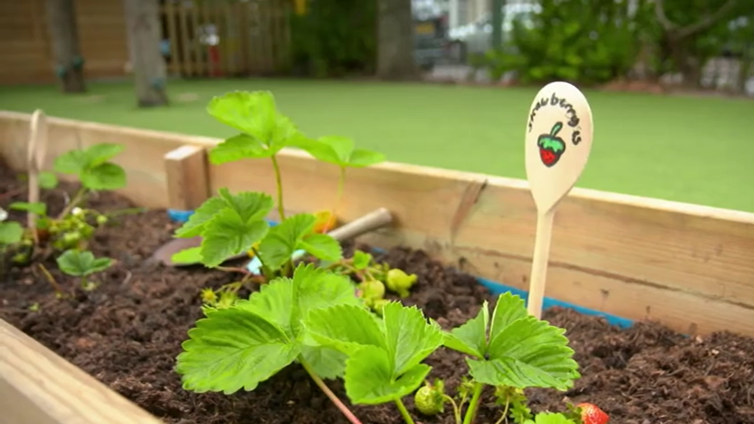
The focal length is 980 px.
What's the additional depth of the wooden plank located at (x=186, y=177) compared with the wooden stake in soil located at (x=553, y=165)? Give it in centimeters. Digits only. Answer: 52.3
Estimate depth: the small green seedling located at (x=251, y=208). Give it in centimeters. Digits only. Answer: 92.2
What's the distance from my viewpoint to the spot at (x=745, y=232)? Give it in centimeters. Digits only. Answer: 88.3
Distance of the spot at (x=628, y=253) from the lens? Give it in centimeters. Digits only. Answer: 95.7
How much distance separates the camera from the spot at (x=713, y=266)? Give it in centimeters. Digits only. Answer: 90.7
Depth to the spot at (x=656, y=263), please. Give it in centimeters. Digits only. Answer: 94.1
Estimate the true distance between the wooden plank located at (x=186, y=177) and the wooden stake in soil located at (x=553, y=165). Give it in centimeters. Digits only. Answer: 66.5
